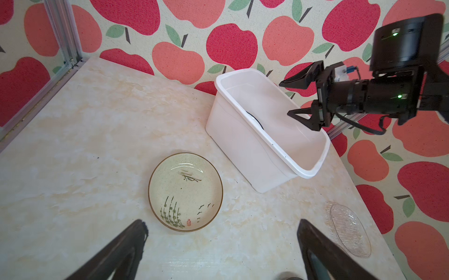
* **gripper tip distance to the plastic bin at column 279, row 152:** 28.2 cm.
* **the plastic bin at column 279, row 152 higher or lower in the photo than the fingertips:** Higher.
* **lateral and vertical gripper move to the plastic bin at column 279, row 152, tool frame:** Right by 13.3 cm and down by 9.5 cm.
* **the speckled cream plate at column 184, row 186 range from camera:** 39.7 cm.
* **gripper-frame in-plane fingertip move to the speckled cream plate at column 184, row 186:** Left by 8.8 cm and down by 19.4 cm.
